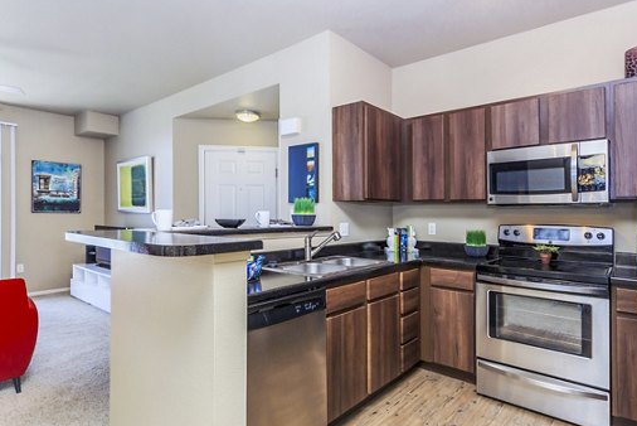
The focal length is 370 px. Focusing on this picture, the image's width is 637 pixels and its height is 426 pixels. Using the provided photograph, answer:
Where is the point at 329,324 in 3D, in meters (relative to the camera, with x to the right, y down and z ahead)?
(0.06, 0.63, 2.05)

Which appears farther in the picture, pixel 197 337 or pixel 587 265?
pixel 587 265

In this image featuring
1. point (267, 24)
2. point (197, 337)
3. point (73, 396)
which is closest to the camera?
point (197, 337)

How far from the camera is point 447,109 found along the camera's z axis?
3.49 meters

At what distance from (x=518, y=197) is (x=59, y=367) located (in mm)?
3856

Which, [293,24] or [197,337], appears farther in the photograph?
[293,24]

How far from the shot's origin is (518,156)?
2752mm

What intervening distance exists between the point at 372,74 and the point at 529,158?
1.62m

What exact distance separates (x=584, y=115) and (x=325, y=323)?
2212mm

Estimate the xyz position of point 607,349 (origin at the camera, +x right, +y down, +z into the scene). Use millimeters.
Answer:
(1661, 787, 2105)

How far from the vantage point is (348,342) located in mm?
2177

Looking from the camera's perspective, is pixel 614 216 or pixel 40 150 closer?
pixel 614 216

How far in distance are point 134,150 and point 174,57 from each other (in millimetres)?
2396

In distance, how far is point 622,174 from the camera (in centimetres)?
237

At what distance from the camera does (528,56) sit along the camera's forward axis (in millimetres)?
3095

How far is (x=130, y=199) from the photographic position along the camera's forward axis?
554 centimetres

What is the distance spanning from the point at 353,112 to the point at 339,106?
0.58ft

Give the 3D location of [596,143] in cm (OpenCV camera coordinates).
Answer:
(182, -46, 245)

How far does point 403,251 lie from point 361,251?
1.20ft

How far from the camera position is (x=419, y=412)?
2332 millimetres

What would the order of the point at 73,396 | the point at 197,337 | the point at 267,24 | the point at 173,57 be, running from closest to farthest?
the point at 197,337, the point at 73,396, the point at 267,24, the point at 173,57

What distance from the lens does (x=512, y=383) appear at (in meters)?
2.40

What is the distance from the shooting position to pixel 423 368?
2991 millimetres
